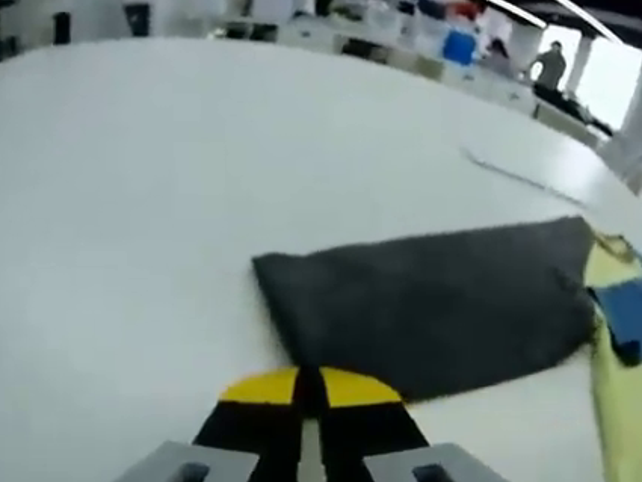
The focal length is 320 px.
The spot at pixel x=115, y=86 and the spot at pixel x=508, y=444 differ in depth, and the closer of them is the spot at pixel x=508, y=444.
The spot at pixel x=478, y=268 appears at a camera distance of 20 centimeters.
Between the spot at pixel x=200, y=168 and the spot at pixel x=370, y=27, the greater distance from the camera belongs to the spot at pixel x=370, y=27.
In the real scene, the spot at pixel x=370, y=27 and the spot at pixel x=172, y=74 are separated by 191 centimeters, point to point.
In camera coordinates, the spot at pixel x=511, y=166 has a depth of 39 centimeters.
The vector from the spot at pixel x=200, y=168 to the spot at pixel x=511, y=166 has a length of 40 centimeters.
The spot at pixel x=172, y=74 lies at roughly 46 centimeters from the camera.
